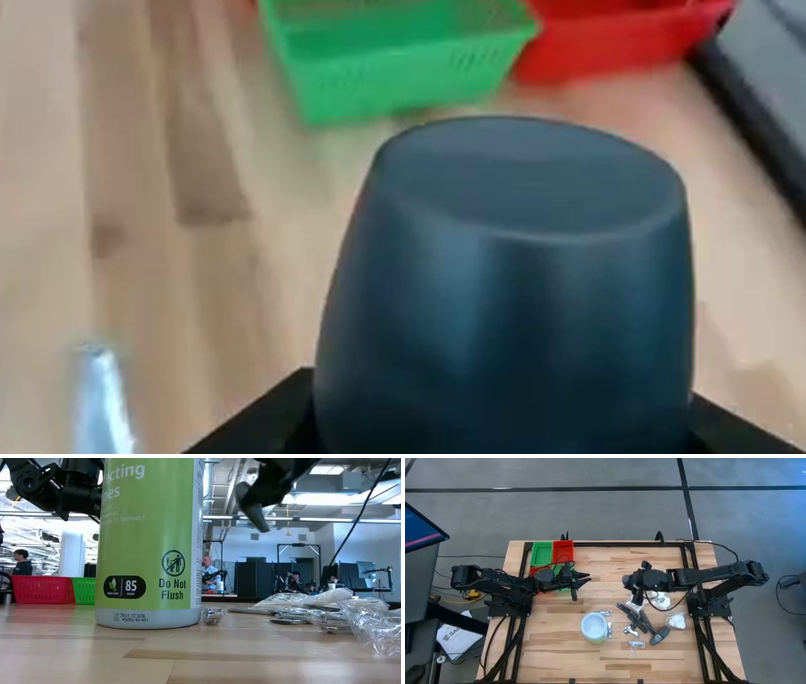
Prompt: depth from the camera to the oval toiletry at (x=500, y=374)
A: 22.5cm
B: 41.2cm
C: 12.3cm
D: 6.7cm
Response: D

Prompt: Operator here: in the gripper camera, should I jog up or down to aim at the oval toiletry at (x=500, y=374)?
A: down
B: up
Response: B

